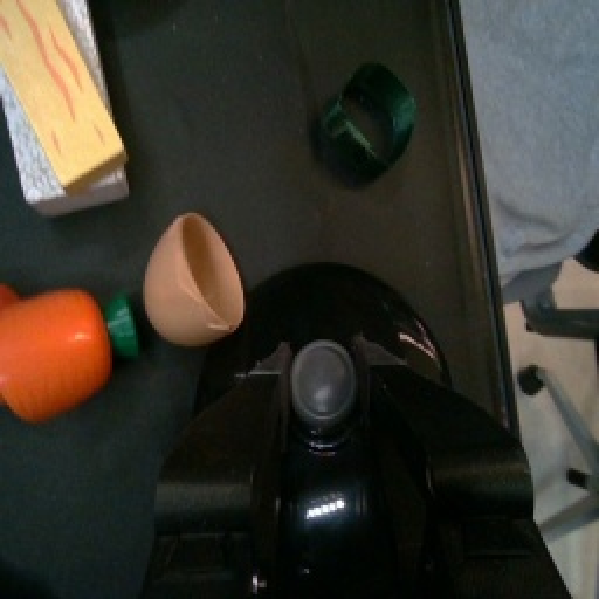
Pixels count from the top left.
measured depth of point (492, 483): 6.9 cm
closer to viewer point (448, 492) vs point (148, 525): Point (448, 492)
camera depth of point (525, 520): 6.9 cm
